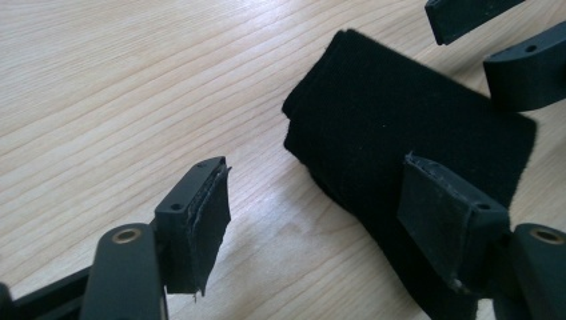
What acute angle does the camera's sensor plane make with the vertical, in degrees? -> 64
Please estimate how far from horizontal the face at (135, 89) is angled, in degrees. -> 0
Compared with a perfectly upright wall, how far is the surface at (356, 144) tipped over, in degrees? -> 75
